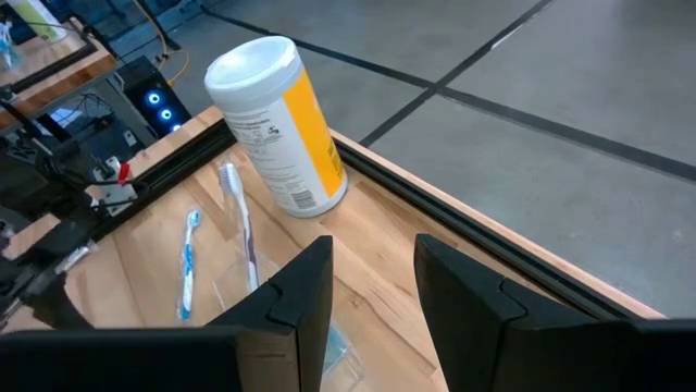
Tell me the sideways offset of the yellow label near (x=300, y=99) relative to the end effector. Report lengths in inches.
=> 2 inches left
How far must I push the gripper forward so the fingertips line up with the yellow label near (x=300, y=99) in inches?
=> 12 inches
